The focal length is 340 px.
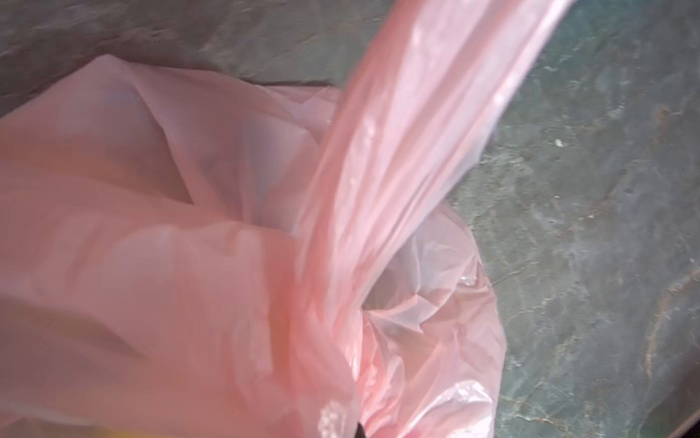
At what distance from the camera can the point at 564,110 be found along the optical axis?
11.26 inches

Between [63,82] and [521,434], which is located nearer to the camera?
[63,82]

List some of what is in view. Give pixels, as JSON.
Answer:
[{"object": "loose handle", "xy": [428, 105]}, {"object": "knot", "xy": [334, 363]}]

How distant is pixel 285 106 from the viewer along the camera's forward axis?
0.667ft

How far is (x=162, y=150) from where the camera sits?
181mm

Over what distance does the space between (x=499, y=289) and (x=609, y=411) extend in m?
0.162

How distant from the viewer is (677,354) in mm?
323

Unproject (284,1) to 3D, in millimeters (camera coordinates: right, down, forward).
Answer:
(-39, -119, 212)

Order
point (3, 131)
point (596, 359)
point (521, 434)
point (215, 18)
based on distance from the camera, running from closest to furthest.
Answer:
point (3, 131) < point (215, 18) < point (521, 434) < point (596, 359)

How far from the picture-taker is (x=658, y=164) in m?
0.324

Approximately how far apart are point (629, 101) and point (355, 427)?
367mm

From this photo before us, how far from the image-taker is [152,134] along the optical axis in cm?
18.0

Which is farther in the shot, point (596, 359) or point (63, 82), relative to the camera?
point (596, 359)

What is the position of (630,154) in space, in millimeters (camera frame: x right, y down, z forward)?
(247, -52, 311)

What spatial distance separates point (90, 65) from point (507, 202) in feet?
0.887

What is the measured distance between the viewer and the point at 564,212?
281mm

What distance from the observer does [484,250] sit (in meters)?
0.252
